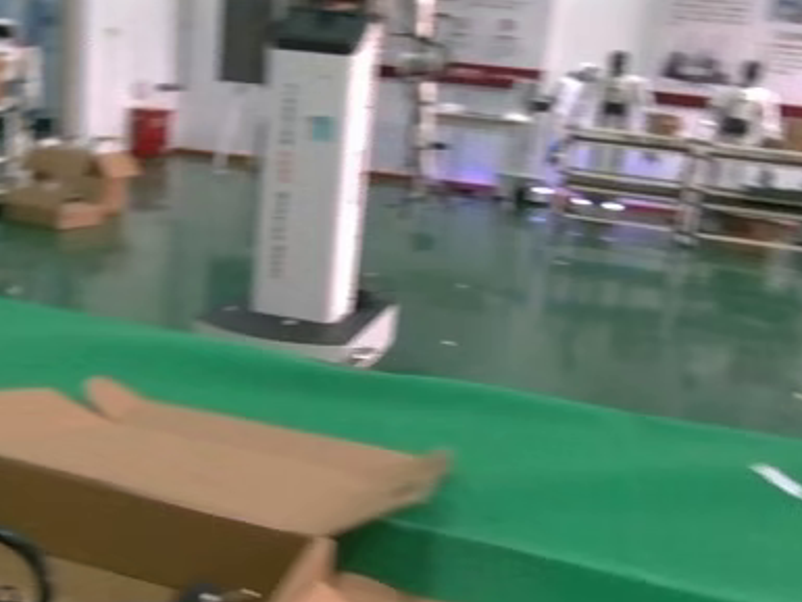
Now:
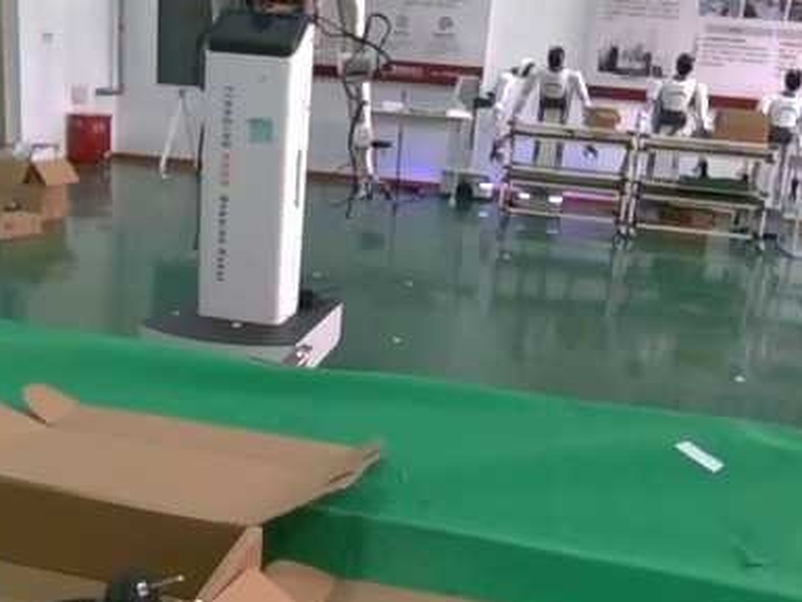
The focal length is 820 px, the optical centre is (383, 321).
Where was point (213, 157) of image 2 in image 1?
[272, 154]
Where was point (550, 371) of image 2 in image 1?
[604, 381]
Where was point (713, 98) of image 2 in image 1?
[779, 107]
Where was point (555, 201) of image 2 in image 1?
[613, 207]
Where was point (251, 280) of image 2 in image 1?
[308, 277]
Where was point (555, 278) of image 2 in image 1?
[610, 286]
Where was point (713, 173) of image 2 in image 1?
[778, 184]
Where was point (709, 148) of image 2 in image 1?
[774, 158]
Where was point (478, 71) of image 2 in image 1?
[537, 75]
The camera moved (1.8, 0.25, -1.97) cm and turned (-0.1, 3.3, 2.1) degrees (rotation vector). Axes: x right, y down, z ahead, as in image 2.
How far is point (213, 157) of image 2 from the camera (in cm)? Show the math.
In image 1: (272, 154)
Lens distortion: small
Without the rotation = (272, 154) rotated by (0.1, -3.3, -2.1) degrees = (217, 156)
Disparity in x = 217 − 213 = 4 px, too small to triangulate
Estimated depth ≈ 252.8 cm
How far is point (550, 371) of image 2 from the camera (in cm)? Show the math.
In image 1: (604, 381)
Lens distortion: small
Without the rotation = (604, 381) rotated by (0.1, -3.3, -2.1) degrees = (556, 372)
Disparity in x = 556 − 550 = 6 px, too small to triangulate
Estimated depth ≈ 320.5 cm
